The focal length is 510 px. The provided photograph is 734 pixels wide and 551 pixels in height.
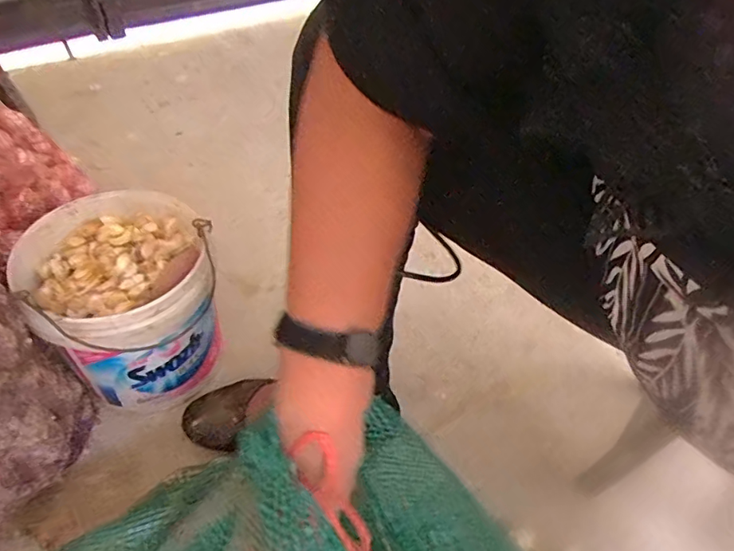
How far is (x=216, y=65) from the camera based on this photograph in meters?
1.143

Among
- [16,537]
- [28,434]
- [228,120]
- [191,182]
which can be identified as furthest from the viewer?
[228,120]

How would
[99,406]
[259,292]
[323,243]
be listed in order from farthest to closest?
[259,292], [99,406], [323,243]

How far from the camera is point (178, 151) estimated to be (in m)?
0.950

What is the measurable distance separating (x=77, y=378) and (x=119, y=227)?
0.172m

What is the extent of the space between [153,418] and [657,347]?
0.549 m

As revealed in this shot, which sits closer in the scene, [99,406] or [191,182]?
[99,406]

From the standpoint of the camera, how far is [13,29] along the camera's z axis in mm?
983

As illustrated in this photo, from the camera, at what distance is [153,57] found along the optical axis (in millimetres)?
1113

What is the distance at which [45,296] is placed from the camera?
530 mm

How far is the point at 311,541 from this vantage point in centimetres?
26.7

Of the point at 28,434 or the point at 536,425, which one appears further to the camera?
the point at 536,425

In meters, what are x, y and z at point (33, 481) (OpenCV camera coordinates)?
(-0.326, 0.200, 0.491)

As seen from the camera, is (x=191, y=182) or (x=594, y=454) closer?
(x=594, y=454)

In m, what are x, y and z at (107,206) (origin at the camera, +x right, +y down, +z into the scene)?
(-0.302, -0.081, 0.587)

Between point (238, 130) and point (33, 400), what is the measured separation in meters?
0.702

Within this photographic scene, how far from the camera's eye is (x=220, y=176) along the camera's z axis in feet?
3.023

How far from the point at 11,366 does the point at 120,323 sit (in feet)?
0.311

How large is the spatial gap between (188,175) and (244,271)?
0.865ft

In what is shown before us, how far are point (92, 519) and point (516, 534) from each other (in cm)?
44.9

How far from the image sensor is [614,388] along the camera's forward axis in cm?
63.8

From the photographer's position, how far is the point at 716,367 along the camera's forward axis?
0.776 feet

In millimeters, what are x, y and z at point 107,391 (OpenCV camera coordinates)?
(-292, 129, 566)
